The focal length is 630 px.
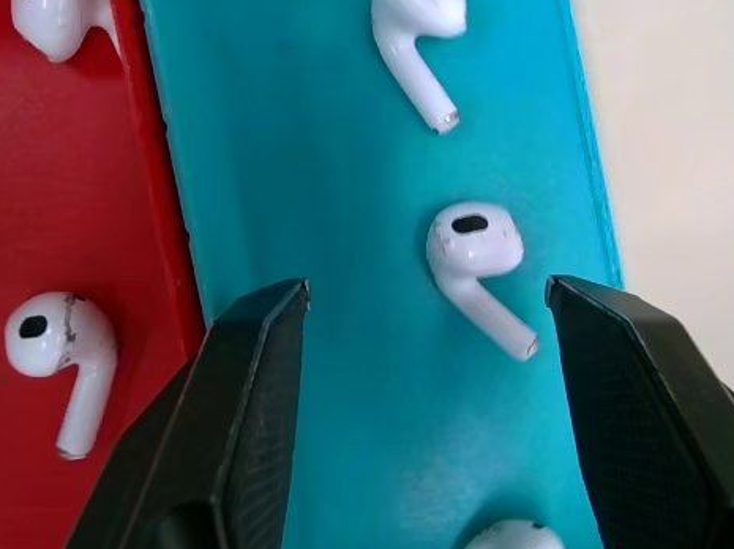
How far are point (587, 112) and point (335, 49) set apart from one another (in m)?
0.057

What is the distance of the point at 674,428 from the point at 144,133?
0.280ft

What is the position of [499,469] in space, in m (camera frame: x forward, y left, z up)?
(0.139, -0.029, -0.043)

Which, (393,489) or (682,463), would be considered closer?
(682,463)

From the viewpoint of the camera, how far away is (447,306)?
0.444ft

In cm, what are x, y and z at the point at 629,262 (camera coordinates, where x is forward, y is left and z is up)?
(14.0, -6.0, 0.3)

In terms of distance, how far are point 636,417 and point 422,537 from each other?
8.5cm

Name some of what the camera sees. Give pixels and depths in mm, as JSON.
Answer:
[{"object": "earbuds", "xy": [477, 256], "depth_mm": 122}, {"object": "blue tray", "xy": [307, 67], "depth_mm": 133}]

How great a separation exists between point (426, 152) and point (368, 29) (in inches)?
1.16

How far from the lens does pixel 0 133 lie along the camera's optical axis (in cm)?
13.8

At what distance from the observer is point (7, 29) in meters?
0.135

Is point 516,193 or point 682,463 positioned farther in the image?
point 516,193

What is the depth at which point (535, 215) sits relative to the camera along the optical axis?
0.441 ft

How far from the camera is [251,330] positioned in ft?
0.265

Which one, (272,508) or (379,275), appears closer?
(272,508)

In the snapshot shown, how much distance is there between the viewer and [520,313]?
13.5 cm

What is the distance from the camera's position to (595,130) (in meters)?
0.132

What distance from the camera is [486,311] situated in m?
0.127
